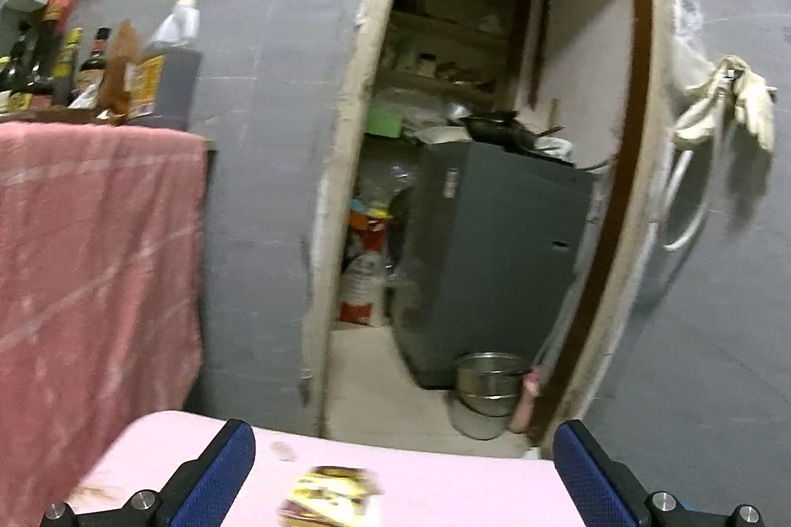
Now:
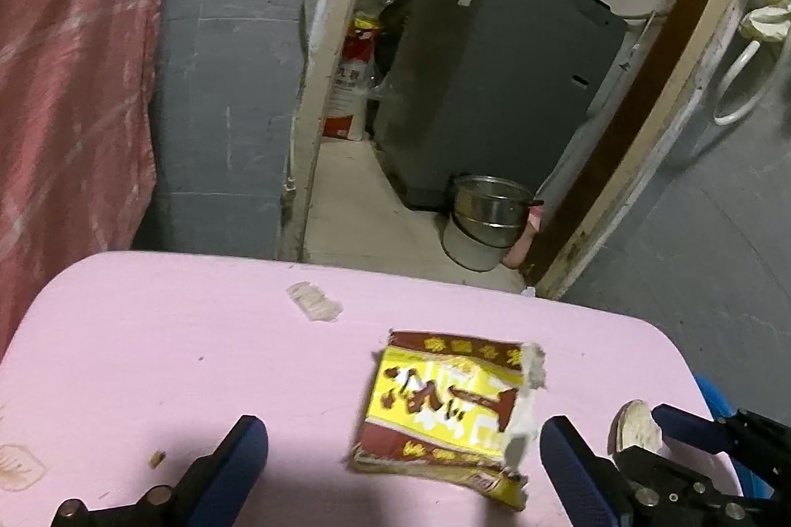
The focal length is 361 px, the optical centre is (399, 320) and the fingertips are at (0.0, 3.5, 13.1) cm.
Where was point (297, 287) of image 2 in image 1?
[276, 443]
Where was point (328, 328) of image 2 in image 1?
[288, 465]
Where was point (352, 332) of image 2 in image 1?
[300, 467]
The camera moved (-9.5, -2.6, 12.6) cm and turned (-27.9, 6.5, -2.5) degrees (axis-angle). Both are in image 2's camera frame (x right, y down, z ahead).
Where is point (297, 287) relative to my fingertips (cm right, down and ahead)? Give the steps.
Match in image 1: (276, 443)
Lens distortion: too large to triangulate
Depth by eye ≈ 16.2 cm
Right of the camera ≈ -4.8 cm
Down from the camera ≈ -1.6 cm
Offset = (right, down, depth) − fingertips = (-4.8, -1.6, 16.2) − (0.0, 3.5, 13.1) = (-4.8, -5.1, 3.1) cm
Between the fingers? no
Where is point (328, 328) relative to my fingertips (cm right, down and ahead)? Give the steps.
Match in image 1: (288, 465)
Lens distortion: too large to triangulate
Depth by eye ≈ 15.4 cm
Right of the camera = (x − centre x) × depth ÷ focal length = (328 − 399) × 15.4 ÷ 361 = -3.0 cm
Down from the camera = (y − centre y) × depth ÷ focal length = (328 − 320) × 15.4 ÷ 361 = 0.3 cm
Offset = (right, down, depth) − fingertips = (-3.0, 0.3, 15.4) − (0.0, 3.5, 13.1) = (-3.0, -3.2, 2.3) cm
Between the fingers? no
